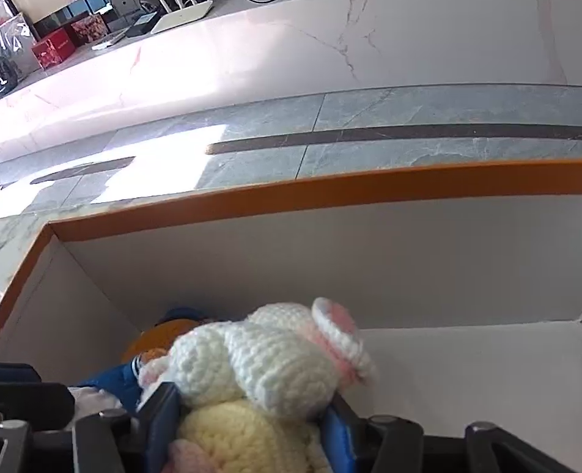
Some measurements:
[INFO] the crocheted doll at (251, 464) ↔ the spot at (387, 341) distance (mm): 164
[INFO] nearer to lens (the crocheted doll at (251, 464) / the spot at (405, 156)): crocheted doll at (251, 464)
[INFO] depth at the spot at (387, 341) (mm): 254
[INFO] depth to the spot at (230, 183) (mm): 1146
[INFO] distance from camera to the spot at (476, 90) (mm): 1138
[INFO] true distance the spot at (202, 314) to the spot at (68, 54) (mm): 1719
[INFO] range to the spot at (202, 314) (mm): 273
